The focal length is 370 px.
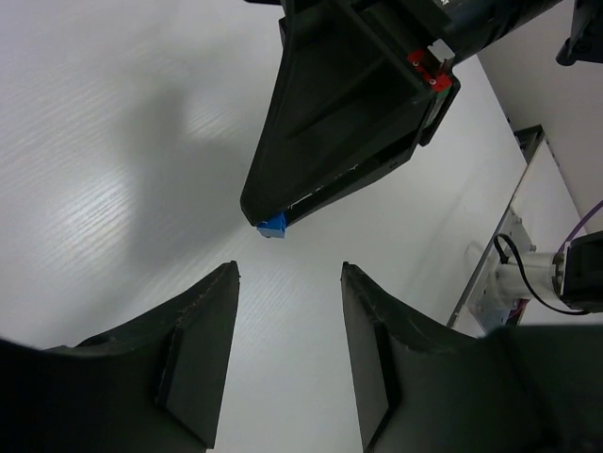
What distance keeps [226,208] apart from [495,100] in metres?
0.52

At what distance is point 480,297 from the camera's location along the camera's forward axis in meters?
0.51

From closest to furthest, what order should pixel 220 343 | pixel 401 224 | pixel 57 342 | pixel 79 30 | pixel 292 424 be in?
pixel 220 343
pixel 57 342
pixel 79 30
pixel 292 424
pixel 401 224

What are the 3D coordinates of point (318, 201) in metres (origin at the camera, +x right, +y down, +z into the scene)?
(0.006, -0.011, 0.167)

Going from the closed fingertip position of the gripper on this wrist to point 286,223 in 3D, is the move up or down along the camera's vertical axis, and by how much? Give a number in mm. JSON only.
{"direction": "up", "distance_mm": 20}

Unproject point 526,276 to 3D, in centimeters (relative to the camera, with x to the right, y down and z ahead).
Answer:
(30.2, 6.8, 49.9)

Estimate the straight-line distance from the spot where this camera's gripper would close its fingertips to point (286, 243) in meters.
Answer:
0.19

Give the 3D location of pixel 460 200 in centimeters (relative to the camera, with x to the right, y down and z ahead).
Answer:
(21.7, -3.7, 51.5)

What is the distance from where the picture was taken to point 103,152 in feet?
0.85

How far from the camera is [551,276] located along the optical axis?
1.547 ft

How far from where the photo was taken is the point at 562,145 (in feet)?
2.20

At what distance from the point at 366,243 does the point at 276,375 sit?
164 mm

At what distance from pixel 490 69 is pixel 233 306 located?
698 mm

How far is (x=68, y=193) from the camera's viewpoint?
24.6 centimetres

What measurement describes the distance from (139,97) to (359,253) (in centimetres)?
25.1

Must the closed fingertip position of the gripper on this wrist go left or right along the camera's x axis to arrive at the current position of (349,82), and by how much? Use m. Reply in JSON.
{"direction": "right", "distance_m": 0.025}

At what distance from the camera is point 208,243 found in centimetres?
29.9

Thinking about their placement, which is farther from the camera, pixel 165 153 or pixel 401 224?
pixel 401 224

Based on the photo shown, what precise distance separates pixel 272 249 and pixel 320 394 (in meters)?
0.14

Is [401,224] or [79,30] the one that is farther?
[401,224]

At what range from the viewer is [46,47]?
246 millimetres

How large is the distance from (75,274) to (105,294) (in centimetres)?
2.3

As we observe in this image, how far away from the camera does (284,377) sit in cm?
32.7

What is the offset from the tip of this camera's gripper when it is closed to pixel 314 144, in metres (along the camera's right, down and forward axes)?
(0.010, -0.052, 0.003)

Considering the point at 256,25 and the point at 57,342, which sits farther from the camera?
the point at 256,25

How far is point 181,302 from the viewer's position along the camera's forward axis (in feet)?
0.33

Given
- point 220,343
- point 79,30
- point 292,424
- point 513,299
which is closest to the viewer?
point 220,343
